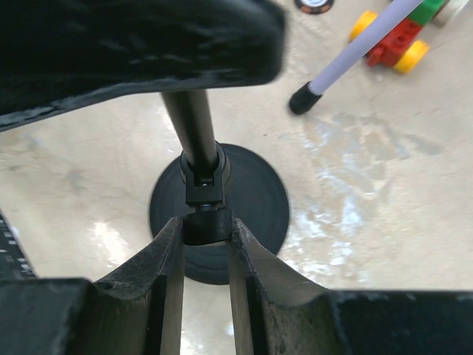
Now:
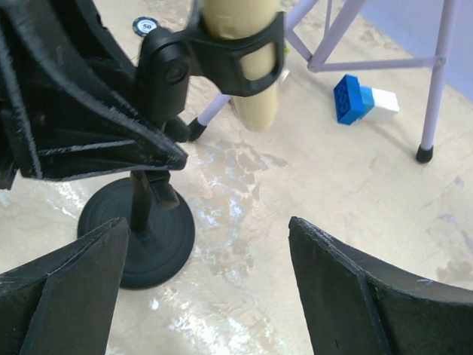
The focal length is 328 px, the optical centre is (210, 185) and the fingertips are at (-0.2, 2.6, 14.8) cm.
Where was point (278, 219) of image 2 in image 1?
[415, 235]
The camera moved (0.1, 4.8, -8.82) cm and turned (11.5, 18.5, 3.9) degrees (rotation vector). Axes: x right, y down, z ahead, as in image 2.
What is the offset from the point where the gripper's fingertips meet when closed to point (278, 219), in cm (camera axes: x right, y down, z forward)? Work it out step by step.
Same point in image 1: (415, 235)
Lens distortion: small
With the camera's turn undone = (415, 235) rotated by (-11.5, -18.5, -3.9) degrees = (299, 285)
Parallax in y = 285 - 219 = 66 px
Pixels from centre = 285 - 185 = 100 px
Depth = (focal length · move down - pixels from centre · move ahead) / parallax = (328 · 4.8 - 100 · (-8.82)) / 66 = (1574.4 - (-882)) / 66 = 2456.4 / 66 = 37.2 cm
Right of the camera = (x - centre x) · depth / focal length = (278 - 210) · 37.2 / 328 = 7.7 cm
Down from the camera = (y - centre y) · depth / focal length = (219 - 185) · 37.2 / 328 = 3.9 cm
From the fingertips = (right, down, depth) - fingertips = (7.7, 3.9, 37.2) - (-0.2, 2.6, 14.8) = (7.9, 1.3, 22.4) cm
If I closed now, would that point be between the fingertips? no
